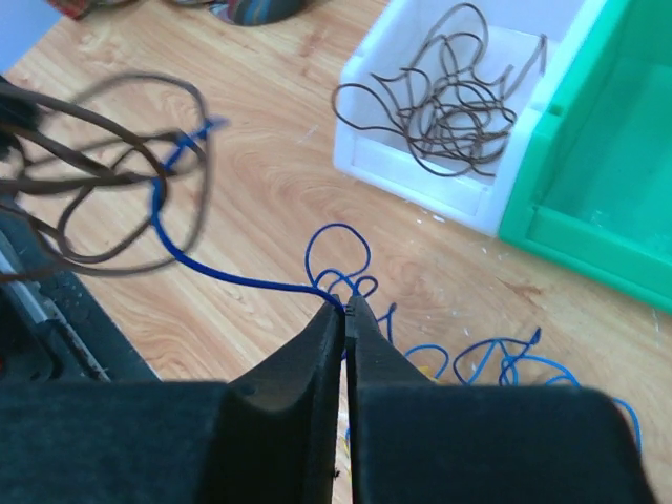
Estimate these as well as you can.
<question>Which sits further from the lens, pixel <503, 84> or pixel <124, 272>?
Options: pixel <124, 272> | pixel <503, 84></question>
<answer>pixel <124, 272></answer>
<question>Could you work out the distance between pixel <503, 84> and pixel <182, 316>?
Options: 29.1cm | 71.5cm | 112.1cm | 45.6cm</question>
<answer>29.1cm</answer>
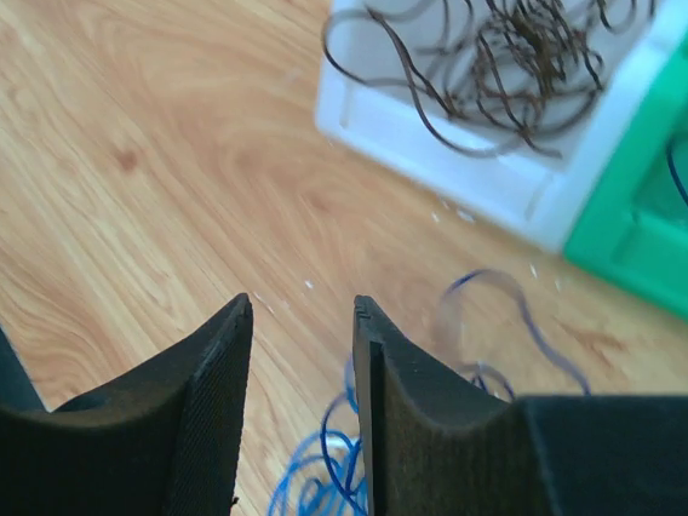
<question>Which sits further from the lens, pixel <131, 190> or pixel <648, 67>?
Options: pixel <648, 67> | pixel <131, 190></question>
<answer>pixel <131, 190></answer>
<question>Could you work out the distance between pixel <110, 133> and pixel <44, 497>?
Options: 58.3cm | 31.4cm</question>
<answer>31.4cm</answer>
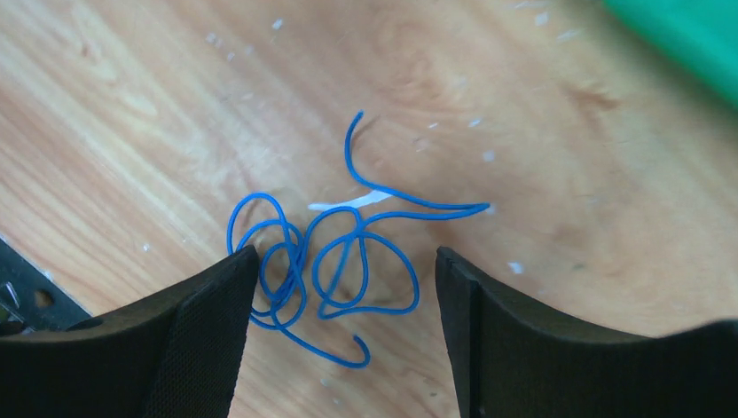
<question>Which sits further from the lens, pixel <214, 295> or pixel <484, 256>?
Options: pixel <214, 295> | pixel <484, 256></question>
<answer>pixel <484, 256></answer>
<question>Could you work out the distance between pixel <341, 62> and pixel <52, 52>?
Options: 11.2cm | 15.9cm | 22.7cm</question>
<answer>11.2cm</answer>
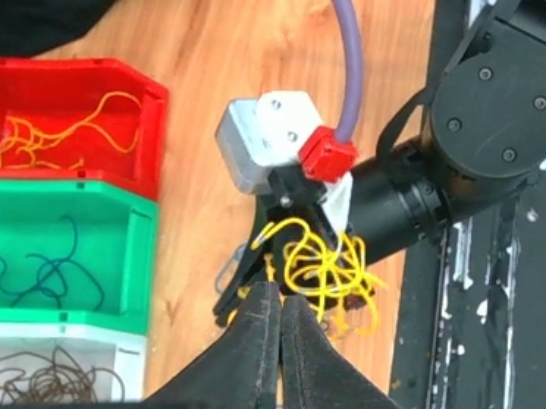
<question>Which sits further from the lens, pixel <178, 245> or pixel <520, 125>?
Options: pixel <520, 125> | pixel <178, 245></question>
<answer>pixel <178, 245></answer>
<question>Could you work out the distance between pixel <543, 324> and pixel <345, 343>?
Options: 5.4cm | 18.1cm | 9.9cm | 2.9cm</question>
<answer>18.1cm</answer>
